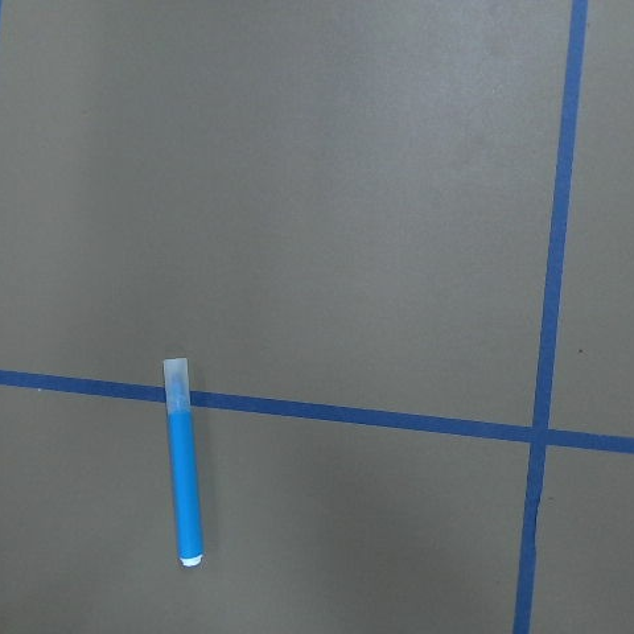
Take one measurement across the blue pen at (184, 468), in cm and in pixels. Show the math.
Real size ≈ 13.1 cm
Edge pixels: (175, 360), (192, 565)
Size in pixels = √((192 - 175)² + (565 - 360)²) = 206 px
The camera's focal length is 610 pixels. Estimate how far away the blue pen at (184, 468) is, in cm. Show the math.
Depth = focal length · real size / size in pixels = 610 · 13.1 / 206 = 38.8 cm
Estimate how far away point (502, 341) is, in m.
0.395
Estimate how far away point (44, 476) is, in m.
0.410
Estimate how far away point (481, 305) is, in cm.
39.6
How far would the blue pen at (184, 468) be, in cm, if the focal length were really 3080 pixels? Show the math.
Depth = focal length · real size / size in pixels = 3080 · 13.1 / 206 = 195.9 cm
